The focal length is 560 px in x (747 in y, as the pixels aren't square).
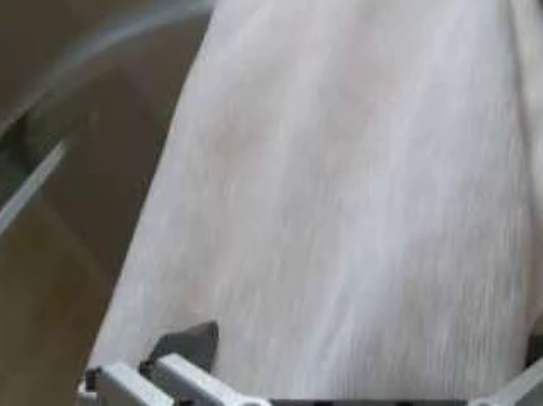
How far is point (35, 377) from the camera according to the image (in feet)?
3.100

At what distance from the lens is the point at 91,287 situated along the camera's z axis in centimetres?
108.4

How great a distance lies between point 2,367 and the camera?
2.987 feet

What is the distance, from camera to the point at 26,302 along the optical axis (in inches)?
38.55

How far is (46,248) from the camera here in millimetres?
1042

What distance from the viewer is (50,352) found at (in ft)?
3.223

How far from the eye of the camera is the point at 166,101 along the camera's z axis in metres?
0.914

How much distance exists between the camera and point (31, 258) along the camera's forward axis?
1.016 meters
